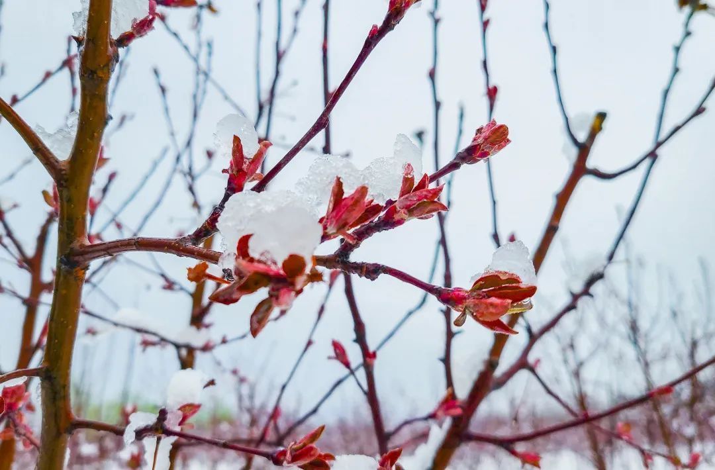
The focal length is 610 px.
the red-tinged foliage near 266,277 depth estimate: 0.13 meters
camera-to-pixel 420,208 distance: 0.16 meters
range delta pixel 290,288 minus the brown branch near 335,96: -0.03 meters
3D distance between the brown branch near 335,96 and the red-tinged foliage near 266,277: 0.06 meters
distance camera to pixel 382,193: 0.17 meters
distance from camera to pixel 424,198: 0.16 meters
